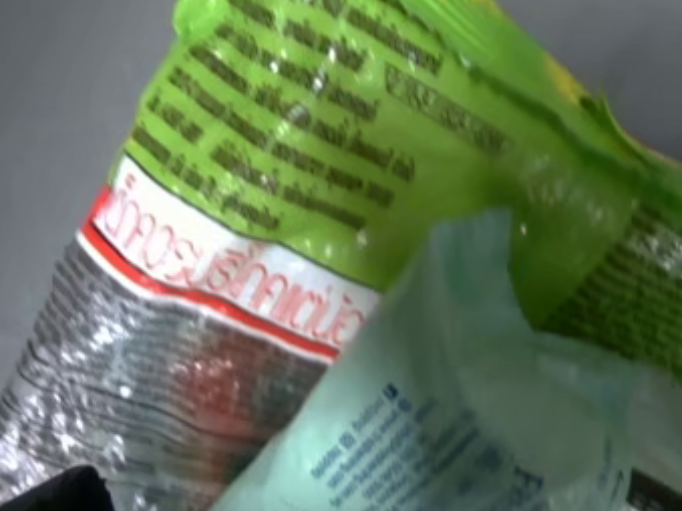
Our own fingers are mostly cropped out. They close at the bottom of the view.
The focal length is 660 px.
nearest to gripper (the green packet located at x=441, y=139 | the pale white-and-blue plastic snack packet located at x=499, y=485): the pale white-and-blue plastic snack packet
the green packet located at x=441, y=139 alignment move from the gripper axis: 0.1 cm to the right, 4.7 cm up
